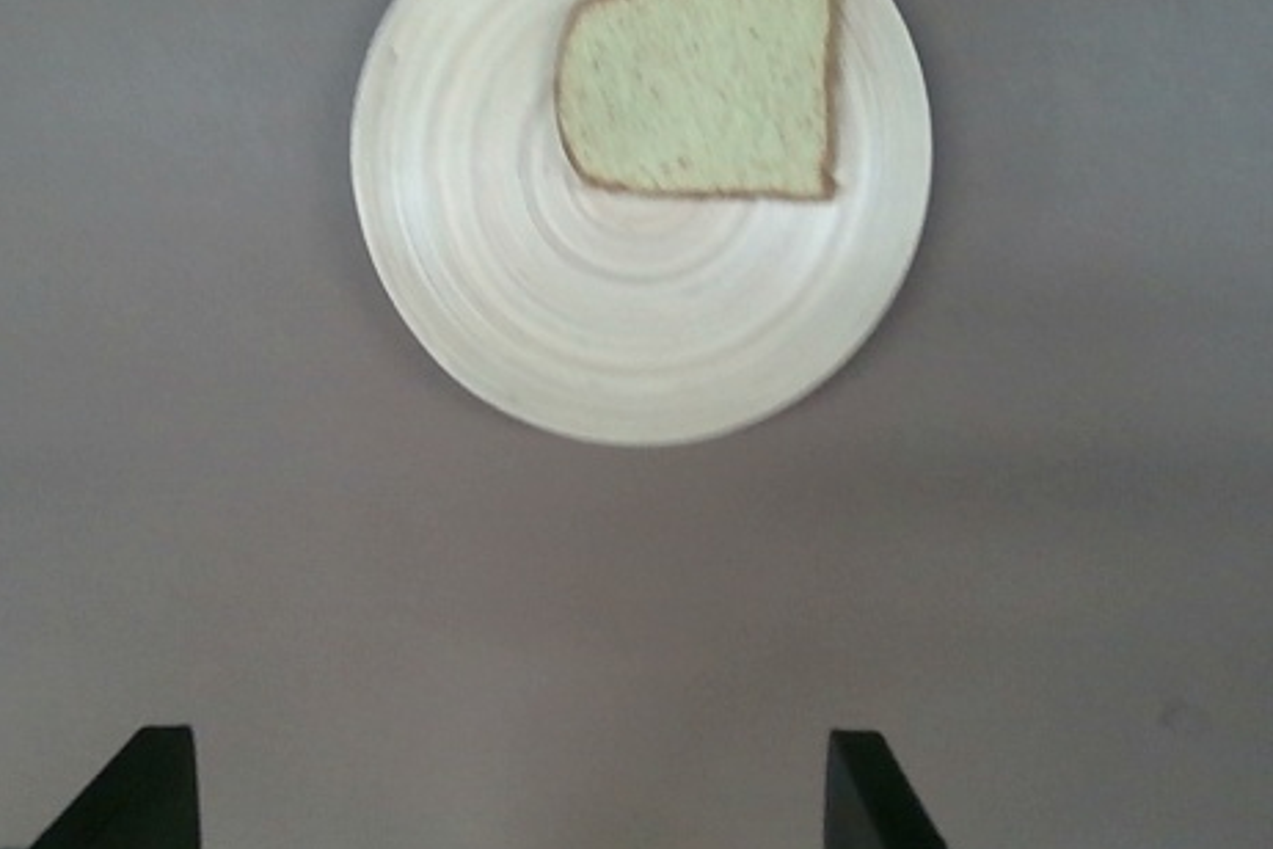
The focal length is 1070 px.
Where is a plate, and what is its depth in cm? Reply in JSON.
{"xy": [621, 321], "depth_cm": 59.8}
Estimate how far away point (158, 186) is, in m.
0.619
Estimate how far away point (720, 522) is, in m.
0.635
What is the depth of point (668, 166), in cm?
56.6
